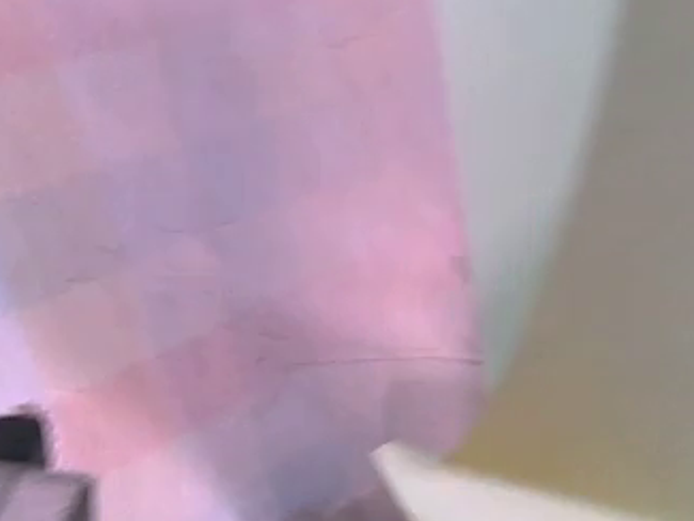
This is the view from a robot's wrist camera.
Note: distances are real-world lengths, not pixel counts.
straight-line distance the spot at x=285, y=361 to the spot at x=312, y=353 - 1.3 centimetres
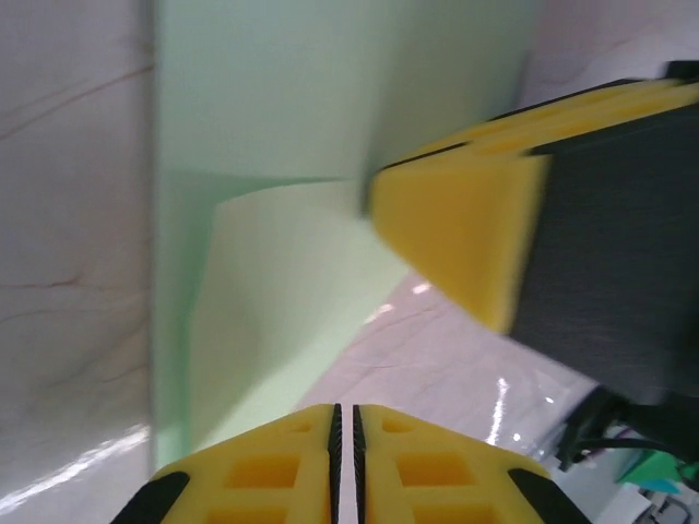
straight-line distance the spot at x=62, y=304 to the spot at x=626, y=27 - 17.8 centimetres
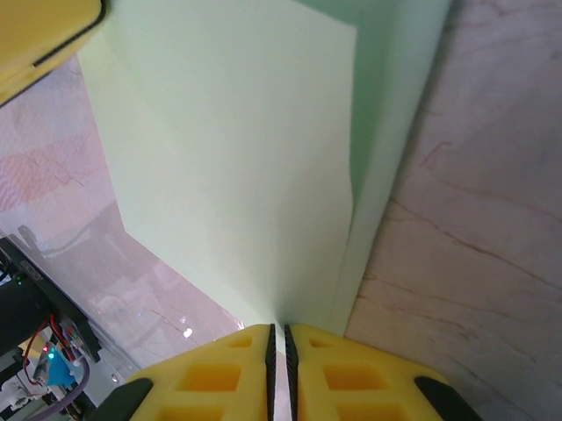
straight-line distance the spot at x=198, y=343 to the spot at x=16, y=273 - 32.4 centimetres
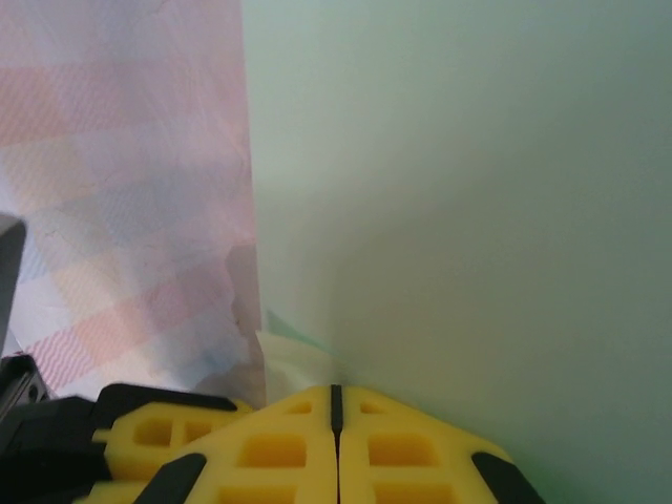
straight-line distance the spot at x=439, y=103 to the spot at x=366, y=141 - 1.4 centimetres
